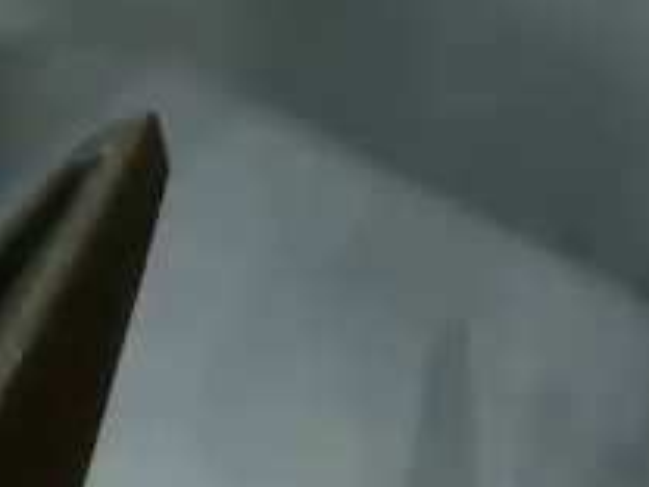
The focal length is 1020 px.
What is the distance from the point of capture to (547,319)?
11.89 inches

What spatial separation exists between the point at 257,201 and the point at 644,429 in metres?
0.138

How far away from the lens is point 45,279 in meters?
0.099

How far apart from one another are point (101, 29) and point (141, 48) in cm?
1.7

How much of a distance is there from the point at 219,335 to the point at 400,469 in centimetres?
6.7

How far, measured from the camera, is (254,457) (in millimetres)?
291

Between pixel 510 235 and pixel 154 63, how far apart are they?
13.8 cm

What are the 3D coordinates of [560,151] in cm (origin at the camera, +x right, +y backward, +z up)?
(7.8, -33.0, 3.1)

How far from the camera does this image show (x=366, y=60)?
13.97 inches

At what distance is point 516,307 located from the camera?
0.305m

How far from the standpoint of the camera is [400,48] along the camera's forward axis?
35.7 centimetres

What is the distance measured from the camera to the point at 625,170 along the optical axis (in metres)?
0.324

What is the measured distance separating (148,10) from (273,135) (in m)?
0.073

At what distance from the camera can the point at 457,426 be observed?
29.0 centimetres

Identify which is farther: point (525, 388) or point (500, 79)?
point (500, 79)

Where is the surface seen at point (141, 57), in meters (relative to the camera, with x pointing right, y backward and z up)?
(-0.061, -0.363, 0.065)

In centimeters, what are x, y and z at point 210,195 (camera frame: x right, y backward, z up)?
(-3.5, -33.4, 1.6)

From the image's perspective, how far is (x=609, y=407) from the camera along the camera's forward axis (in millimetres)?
287

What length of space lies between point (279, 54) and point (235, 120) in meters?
0.031
